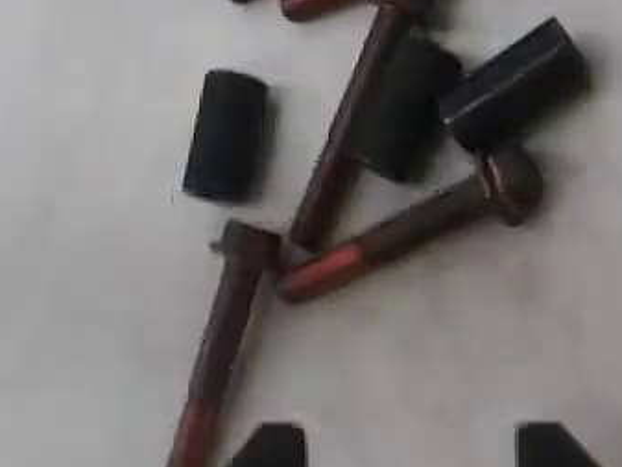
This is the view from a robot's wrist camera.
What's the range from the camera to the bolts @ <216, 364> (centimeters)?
23.7 cm.
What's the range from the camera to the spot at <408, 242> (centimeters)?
21.8 cm.
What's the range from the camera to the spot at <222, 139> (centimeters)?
24.6 cm.
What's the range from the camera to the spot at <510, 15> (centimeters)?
22.5 cm.
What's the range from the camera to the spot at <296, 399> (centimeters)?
22.9 cm.
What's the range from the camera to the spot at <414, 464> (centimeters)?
20.7 cm.
